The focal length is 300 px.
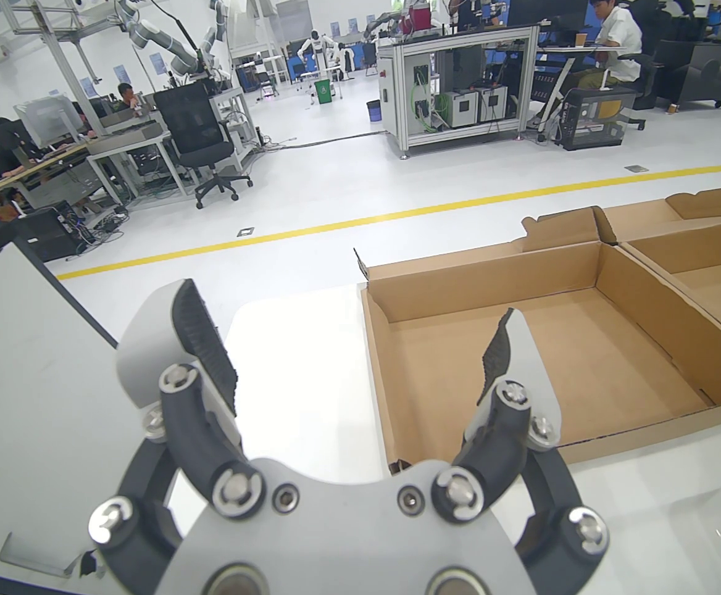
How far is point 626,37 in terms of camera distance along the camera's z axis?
221.1cm

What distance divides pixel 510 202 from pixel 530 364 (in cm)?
224.4

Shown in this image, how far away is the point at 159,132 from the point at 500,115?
345.2cm

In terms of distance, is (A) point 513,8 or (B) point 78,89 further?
(B) point 78,89

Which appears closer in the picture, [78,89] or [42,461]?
[42,461]

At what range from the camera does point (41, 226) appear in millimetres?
2321

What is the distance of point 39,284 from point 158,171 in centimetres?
396.8

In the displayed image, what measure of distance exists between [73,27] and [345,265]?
14.629ft

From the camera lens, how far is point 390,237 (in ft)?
6.238

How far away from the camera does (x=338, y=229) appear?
2.061 m

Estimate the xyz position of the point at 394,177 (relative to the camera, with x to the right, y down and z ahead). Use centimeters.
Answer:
(29.7, -105.8, 259.1)

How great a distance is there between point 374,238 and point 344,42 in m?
5.764

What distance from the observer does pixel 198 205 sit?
277.9 cm

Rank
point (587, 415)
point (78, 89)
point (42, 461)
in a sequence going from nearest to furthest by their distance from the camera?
point (587, 415) < point (42, 461) < point (78, 89)

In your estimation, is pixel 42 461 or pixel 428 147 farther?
pixel 428 147

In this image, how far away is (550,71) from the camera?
274.3cm

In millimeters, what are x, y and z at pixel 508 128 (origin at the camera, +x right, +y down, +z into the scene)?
(1452, -1649, 2845)

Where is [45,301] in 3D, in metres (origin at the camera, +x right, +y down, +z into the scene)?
(-0.474, 0.006, 0.399)

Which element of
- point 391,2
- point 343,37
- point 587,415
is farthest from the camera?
point 343,37

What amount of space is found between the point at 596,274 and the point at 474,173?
2.337 m

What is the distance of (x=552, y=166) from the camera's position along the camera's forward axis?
231.5 centimetres

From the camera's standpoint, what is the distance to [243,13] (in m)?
4.743

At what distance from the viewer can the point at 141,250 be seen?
232.3 centimetres
